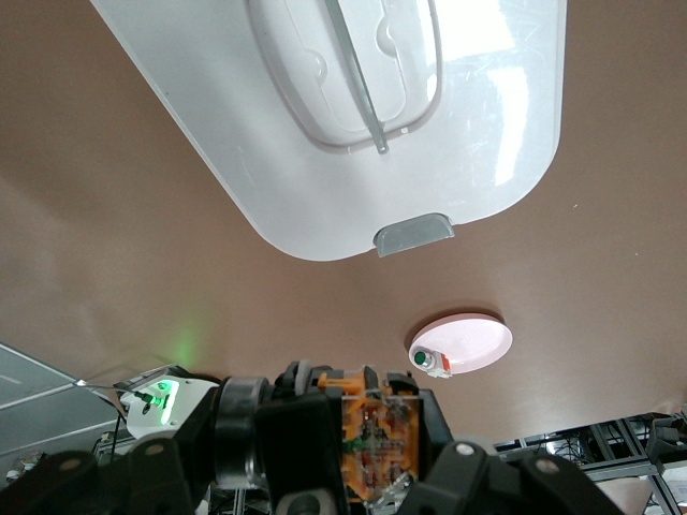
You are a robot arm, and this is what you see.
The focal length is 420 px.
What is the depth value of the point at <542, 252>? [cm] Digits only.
59.4
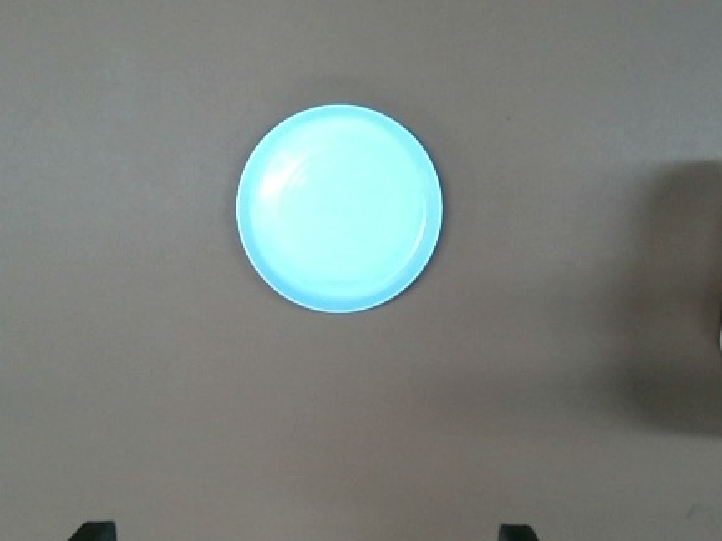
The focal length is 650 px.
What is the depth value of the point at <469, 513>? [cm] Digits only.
62.4
